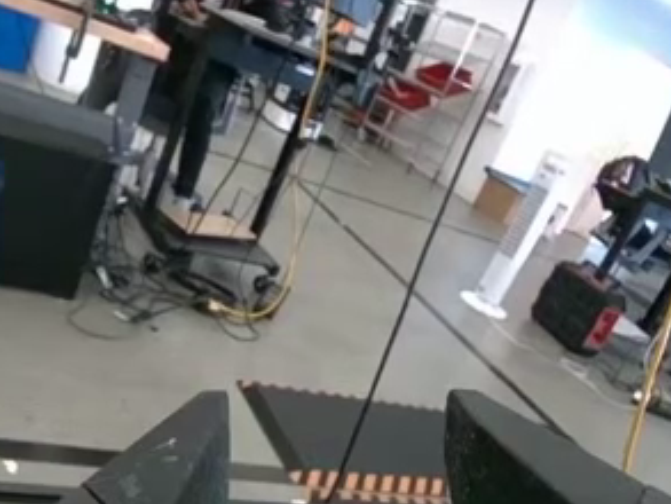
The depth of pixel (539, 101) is 529.6 centimeters.
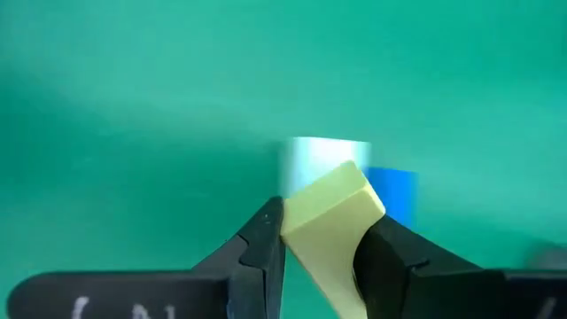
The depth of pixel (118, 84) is 12.2 centimeters.
